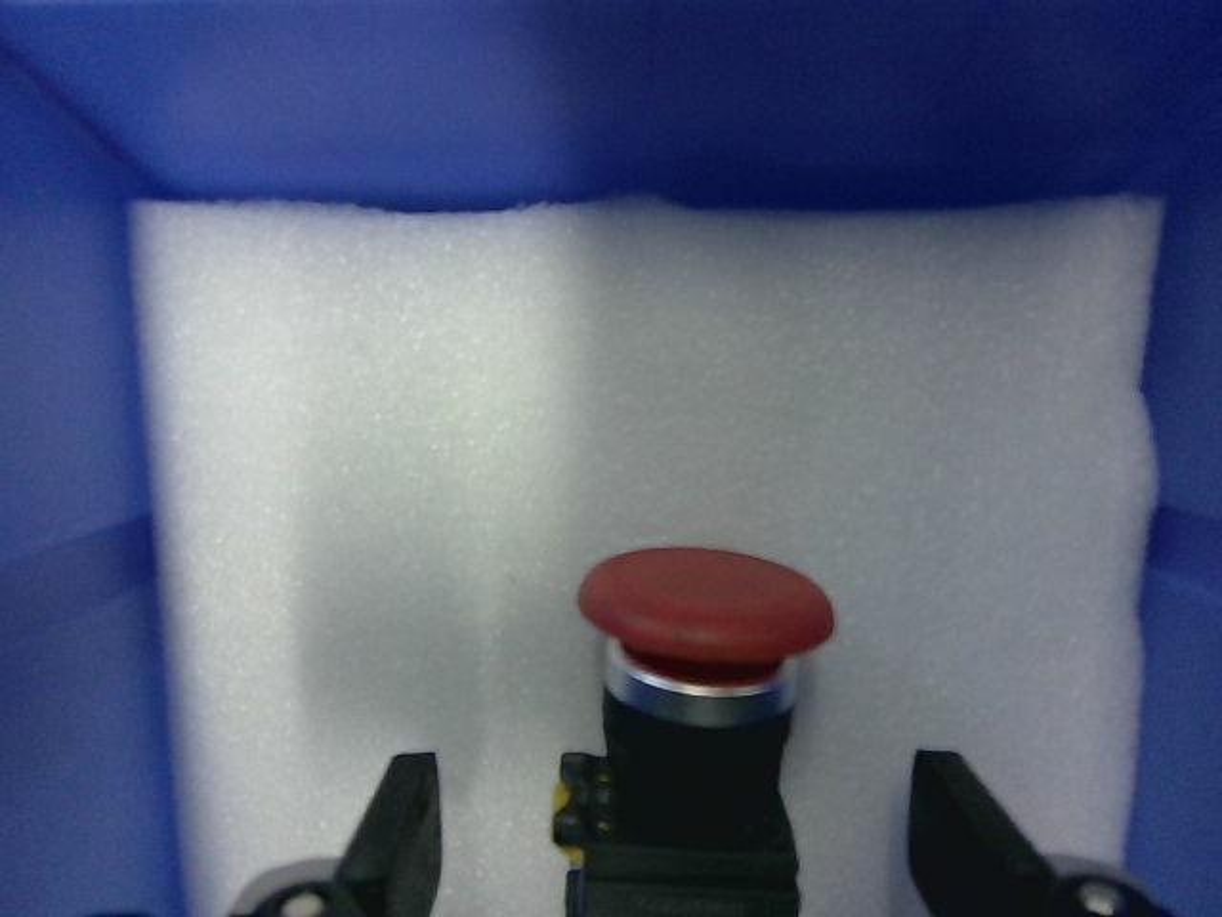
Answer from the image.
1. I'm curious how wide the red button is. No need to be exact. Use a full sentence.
The real-world width of the red button is close to 4 cm.
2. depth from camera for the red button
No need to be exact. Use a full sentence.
Seen from the camera, the red button lies at a depth of 13 cm.
